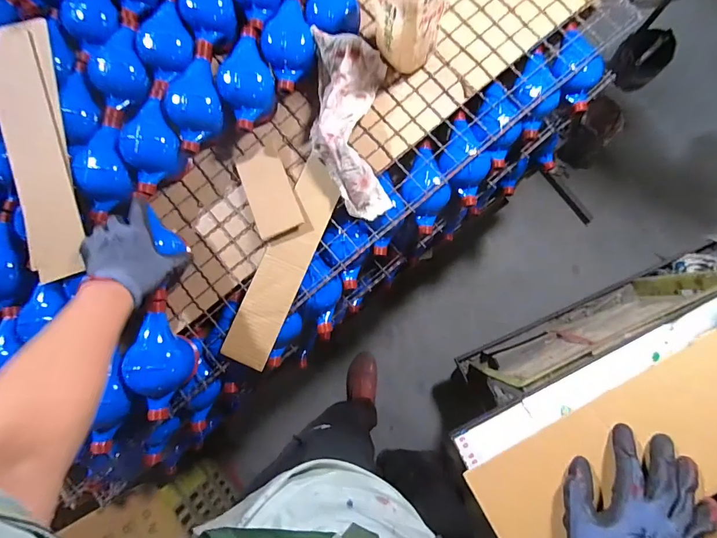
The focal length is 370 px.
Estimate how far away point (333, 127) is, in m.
0.539
